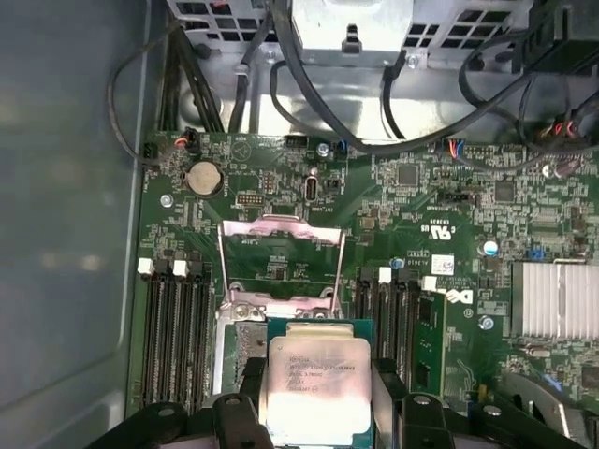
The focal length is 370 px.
Give the pixel coordinates of a finned silver heat sink. (552, 299)
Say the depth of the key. can't see any key
How far off is the spot at (550, 41) from whoever took this picture? approx. 0.154 m
Estimate how far from the lens the spot at (389, 17) is. approx. 0.147 m
